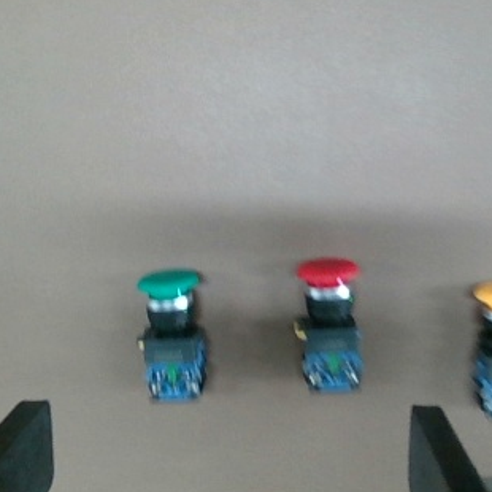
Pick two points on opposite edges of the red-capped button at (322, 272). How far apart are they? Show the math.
Physical span ≈ 3.8 cm
Edges: (297, 272), (359, 272)
Apparent span = 359 - 297 = 62 px
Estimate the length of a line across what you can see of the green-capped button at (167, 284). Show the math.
Physical span ≈ 3.6 cm
Edges: (138, 284), (197, 284)
Apparent span = 197 - 138 = 59 px
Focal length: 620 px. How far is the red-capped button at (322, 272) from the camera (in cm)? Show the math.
Distance = focal length * physical span / apparent span = 620 * 3.8 / 62 = 38.0 cm
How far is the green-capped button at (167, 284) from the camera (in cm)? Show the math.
Distance = focal length * physical span / apparent span = 620 * 3.6 / 59 = 37.8 cm
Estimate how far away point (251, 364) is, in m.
0.407
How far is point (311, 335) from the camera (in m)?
0.375
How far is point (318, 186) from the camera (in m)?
0.395
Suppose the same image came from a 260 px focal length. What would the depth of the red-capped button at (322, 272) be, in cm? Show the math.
Distance = focal length * physical span / apparent span = 260 * 3.8 / 62 = 15.9 cm
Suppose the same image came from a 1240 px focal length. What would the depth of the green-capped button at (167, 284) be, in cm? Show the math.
Distance = focal length * physical span / apparent span = 1240 * 3.6 / 59 = 75.7 cm
